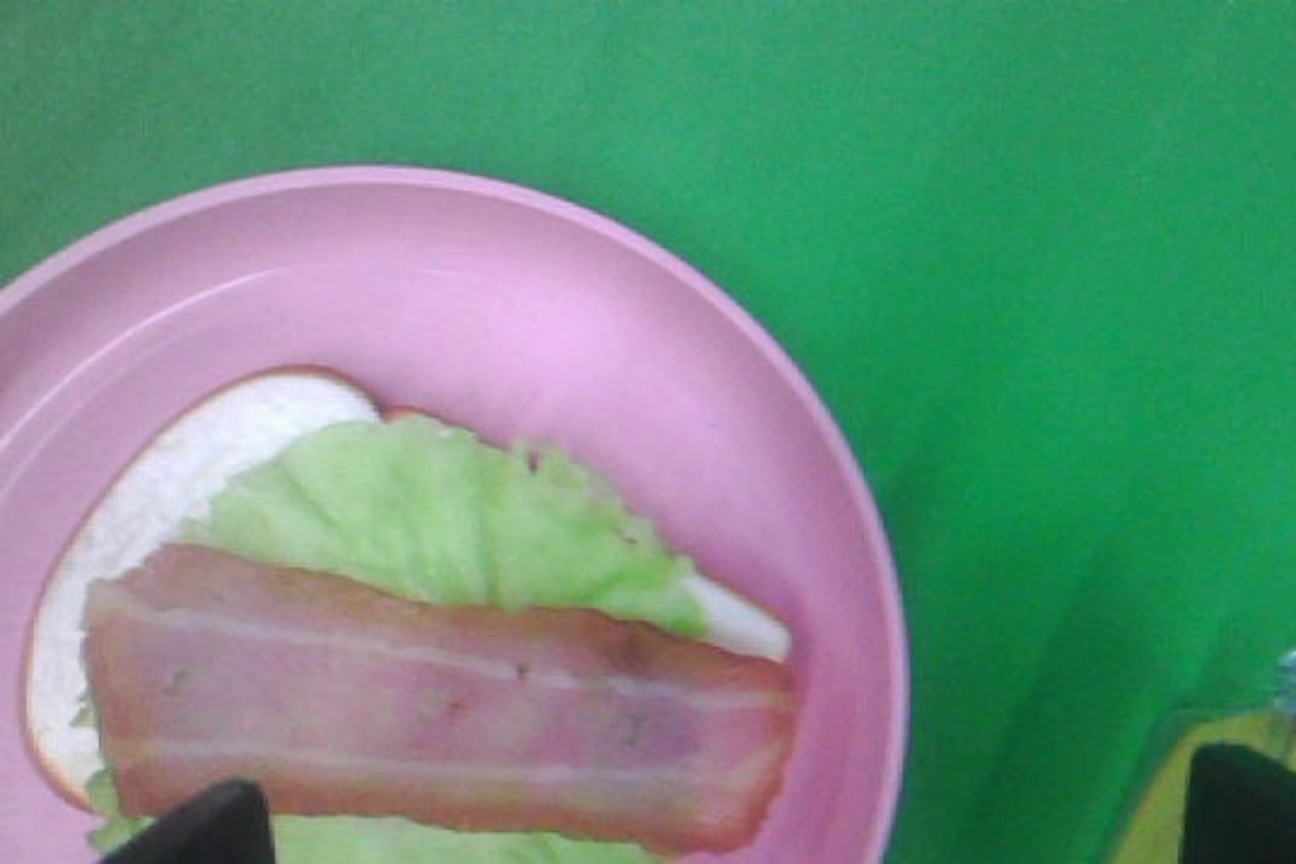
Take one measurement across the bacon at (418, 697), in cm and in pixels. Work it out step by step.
Physical size: about 13.5 cm
Edges: (88, 674), (793, 725)
Size in pixels = sqrt((793 - 88)^2 + (725 - 674)^2) = 707 px
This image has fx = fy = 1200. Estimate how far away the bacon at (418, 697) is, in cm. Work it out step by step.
Depth = focal length * physical size / size in pixels = 1200 * 13.5 / 707 = 22.9 cm
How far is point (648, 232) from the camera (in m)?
0.283
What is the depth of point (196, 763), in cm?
21.9
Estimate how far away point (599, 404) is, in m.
0.270
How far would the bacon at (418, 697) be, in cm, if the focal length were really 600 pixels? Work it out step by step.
Depth = focal length * physical size / size in pixels = 600 * 13.5 / 707 = 11.5 cm
